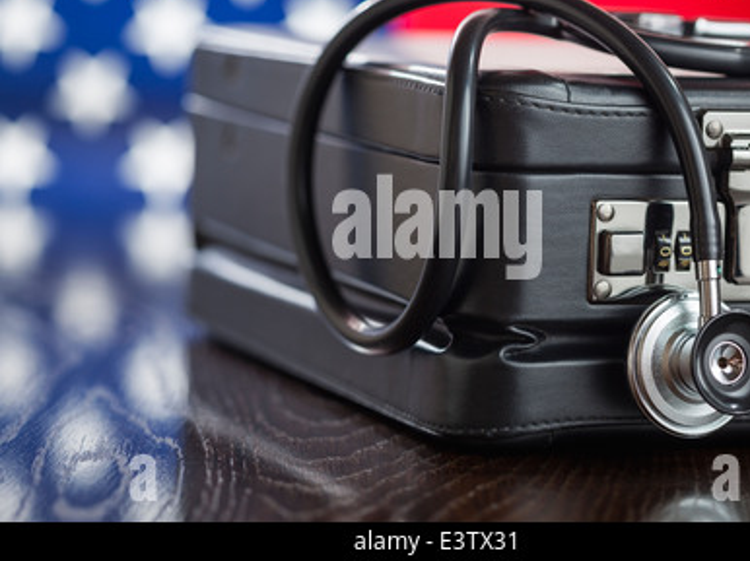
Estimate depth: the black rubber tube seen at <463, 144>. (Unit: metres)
0.667 m
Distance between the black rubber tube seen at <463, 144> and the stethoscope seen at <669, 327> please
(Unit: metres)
0.088 m
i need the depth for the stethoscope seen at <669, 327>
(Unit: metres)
0.679 m
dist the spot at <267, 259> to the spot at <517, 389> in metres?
0.175 m
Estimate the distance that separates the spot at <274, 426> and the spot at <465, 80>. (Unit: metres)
0.145 m
